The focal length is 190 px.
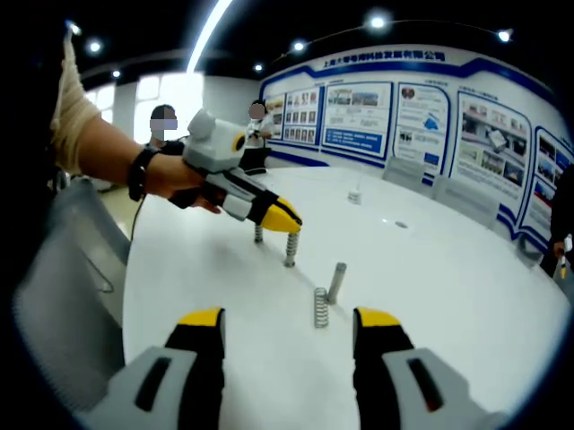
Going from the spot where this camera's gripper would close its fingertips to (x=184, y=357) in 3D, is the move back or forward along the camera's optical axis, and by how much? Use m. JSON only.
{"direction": "back", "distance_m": 0.074}

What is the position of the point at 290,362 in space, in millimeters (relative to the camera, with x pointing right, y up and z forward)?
(0, -130, 140)

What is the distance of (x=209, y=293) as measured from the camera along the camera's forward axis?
8.14 inches

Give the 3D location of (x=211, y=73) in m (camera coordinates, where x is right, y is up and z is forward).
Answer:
(-1.900, 3.565, 3.213)

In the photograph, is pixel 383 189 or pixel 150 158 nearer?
pixel 150 158

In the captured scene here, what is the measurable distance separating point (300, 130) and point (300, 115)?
299 mm

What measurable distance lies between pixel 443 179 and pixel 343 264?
96.5 cm

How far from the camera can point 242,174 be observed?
26.5cm

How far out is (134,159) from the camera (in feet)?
0.590

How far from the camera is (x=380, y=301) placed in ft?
0.700

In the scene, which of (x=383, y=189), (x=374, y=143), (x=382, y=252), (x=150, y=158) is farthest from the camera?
(x=374, y=143)

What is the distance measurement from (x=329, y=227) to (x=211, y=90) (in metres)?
4.786

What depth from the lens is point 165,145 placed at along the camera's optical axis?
1.030 m

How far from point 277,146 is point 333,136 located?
162.8 centimetres

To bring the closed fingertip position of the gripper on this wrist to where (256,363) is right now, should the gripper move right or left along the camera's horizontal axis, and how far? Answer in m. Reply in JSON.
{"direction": "left", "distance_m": 0.035}

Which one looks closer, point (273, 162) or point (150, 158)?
point (150, 158)

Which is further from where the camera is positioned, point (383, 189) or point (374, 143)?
point (374, 143)

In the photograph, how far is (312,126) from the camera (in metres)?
2.936

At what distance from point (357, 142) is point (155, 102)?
425.2 cm

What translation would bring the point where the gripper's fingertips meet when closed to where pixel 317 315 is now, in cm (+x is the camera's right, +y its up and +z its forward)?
(2.7, -4.3, 6.5)

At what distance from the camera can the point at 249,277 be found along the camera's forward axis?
0.797 feet

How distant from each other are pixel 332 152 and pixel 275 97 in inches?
85.92

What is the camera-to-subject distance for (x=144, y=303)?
166mm

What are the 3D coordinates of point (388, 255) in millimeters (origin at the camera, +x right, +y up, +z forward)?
(182, -63, 312)

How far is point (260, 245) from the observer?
31.4cm

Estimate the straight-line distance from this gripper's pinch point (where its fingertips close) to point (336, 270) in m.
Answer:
0.082

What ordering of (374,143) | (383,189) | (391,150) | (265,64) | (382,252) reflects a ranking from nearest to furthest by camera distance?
(382,252)
(383,189)
(391,150)
(374,143)
(265,64)
